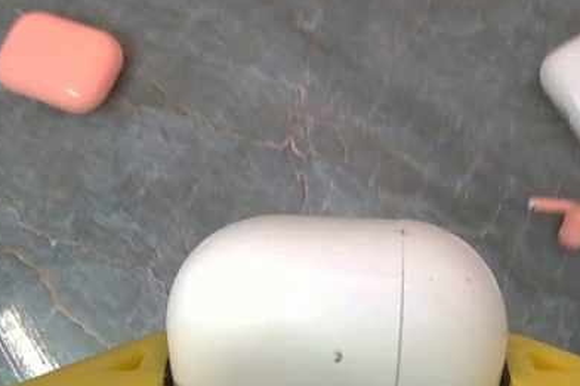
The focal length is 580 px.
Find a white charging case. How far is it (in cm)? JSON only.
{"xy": [338, 346], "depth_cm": 6.6}
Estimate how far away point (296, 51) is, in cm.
30.6
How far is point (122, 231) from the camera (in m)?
0.28
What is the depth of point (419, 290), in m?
0.07
